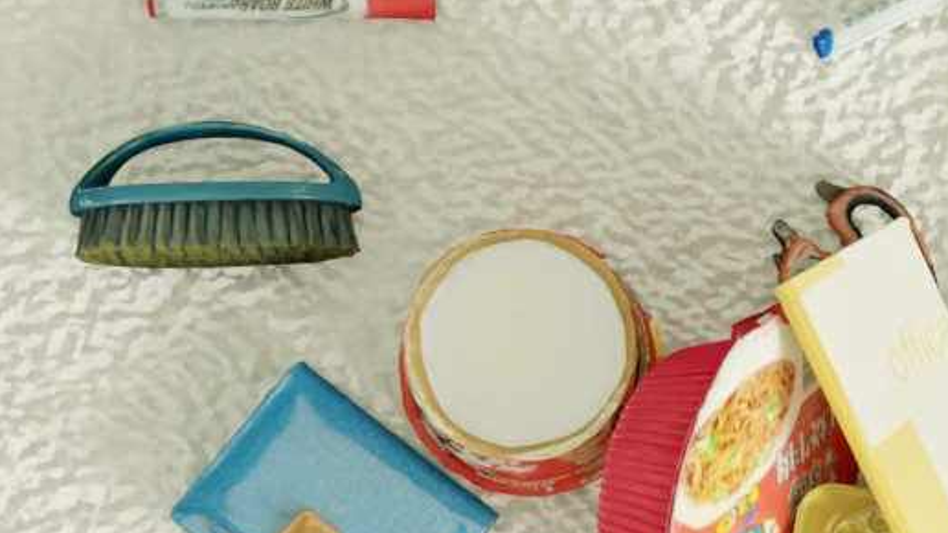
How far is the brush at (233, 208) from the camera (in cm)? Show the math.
Edges: (69, 197), (361, 197)
Actual size across the view ≈ 14.6 cm
Size in the image = 361 − 69 = 292 px
Focal length ≈ 1690 px
Depth = focal length × actual size ÷ size in the image = 1690 × 14.6 ÷ 292 = 84.5 cm
